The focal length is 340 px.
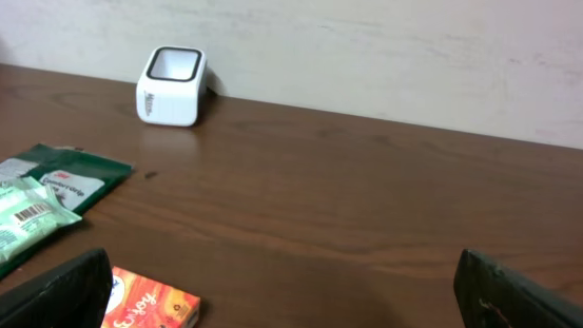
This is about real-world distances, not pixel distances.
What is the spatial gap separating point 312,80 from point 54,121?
1.314ft

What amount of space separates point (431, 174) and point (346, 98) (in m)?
0.202

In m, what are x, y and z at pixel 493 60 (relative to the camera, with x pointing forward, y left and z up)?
(0.534, -0.314, 0.160)

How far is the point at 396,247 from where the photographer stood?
34.6 centimetres

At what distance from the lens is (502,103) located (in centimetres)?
56.7

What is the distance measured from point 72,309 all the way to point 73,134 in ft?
1.475

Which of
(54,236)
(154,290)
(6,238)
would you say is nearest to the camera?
(154,290)

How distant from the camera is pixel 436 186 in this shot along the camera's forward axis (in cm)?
45.0

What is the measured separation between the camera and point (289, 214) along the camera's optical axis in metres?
0.368

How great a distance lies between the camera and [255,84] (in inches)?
23.69

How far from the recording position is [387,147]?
0.525 meters

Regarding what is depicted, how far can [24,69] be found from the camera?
0.623 m

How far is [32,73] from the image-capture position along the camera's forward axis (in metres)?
0.613

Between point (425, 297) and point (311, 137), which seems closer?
point (425, 297)

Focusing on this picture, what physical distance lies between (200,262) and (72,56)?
540 mm

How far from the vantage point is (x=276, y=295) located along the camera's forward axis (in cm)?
28.1

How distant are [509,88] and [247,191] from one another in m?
0.457

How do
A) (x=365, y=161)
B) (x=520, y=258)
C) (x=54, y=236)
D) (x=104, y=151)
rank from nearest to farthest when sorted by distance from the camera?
(x=54, y=236)
(x=520, y=258)
(x=104, y=151)
(x=365, y=161)

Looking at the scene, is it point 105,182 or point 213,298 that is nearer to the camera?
point 213,298

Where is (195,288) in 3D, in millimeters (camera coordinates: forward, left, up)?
(277, 78, -101)

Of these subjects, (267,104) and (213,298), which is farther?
(267,104)

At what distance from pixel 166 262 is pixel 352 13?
440 mm

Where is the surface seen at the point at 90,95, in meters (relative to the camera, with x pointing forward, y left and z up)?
(0.557, 0.339, 0.115)
